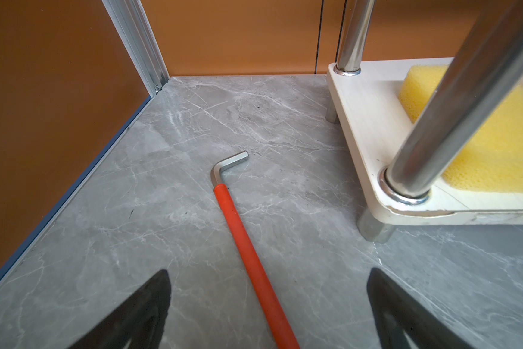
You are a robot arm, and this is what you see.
Q: For a student exercise: find the displacement, in the gripper frame, from the fingertips to the bright yellow sponge located at 508,146. (Unit: centimetres)
A: 13.6 cm to the right; 4.5 cm up; 4.3 cm forward
